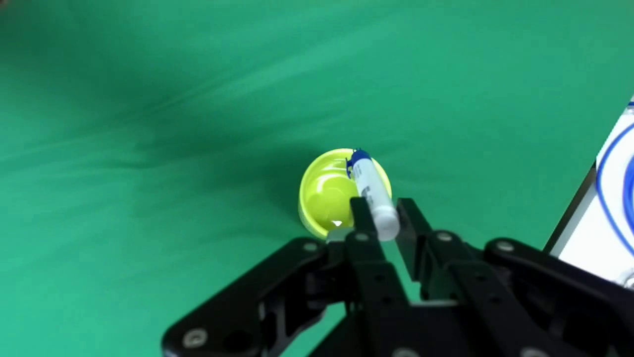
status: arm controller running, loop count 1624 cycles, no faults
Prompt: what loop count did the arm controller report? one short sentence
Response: The controller reported a loop count of 1624 cycles.

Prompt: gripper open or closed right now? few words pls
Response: Partly closed, around an object

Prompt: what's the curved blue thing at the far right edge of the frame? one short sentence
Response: It looks like a looped blue cable lying on a white surface.

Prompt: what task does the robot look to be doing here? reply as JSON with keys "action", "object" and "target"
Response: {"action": "place", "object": "white marker with blue end", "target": "yellow-green cup"}

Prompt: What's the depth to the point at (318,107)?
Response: The point at (318,107) is at a depth of 44.9 centimeters.

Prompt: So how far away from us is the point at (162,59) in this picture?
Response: Measured from the camera, the point at (162,59) is 44.4 centimeters away.

